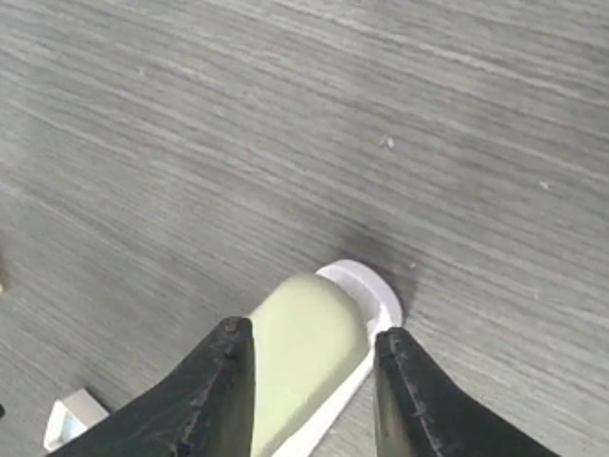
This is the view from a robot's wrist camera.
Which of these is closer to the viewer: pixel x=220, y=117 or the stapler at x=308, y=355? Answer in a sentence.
Of pixel x=220, y=117 and the stapler at x=308, y=355, the lower depth value goes to the stapler at x=308, y=355.
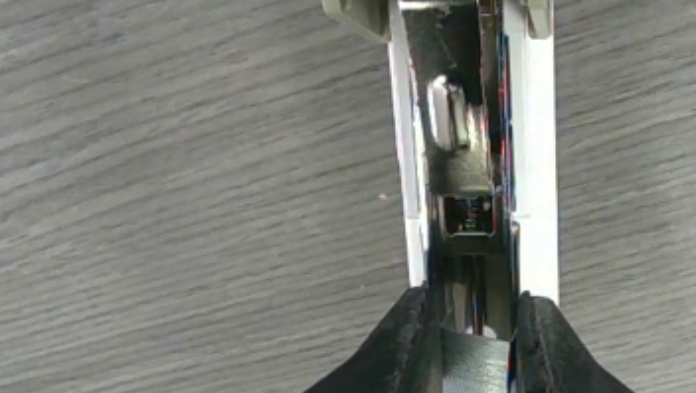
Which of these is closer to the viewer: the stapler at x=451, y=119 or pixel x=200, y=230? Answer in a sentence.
Of the stapler at x=451, y=119 and pixel x=200, y=230, the lower depth value goes to the stapler at x=451, y=119.
